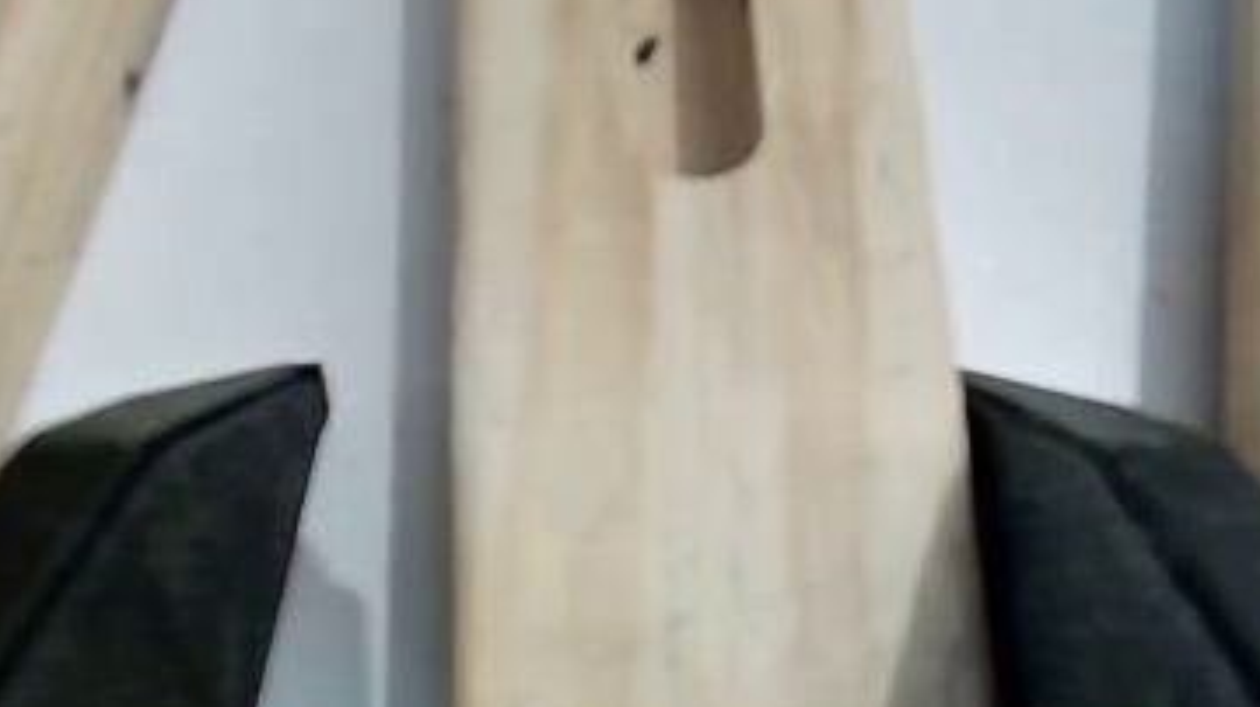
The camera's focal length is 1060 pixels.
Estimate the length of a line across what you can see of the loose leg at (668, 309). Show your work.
Real span ≈ 4.1 cm
Endpoints: (456, 313), (946, 304)
Span in the image = √((946 - 456)² + (313 - 304)²) = 490 px
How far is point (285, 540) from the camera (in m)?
0.093
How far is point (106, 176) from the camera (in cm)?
11.3
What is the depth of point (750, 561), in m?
0.083
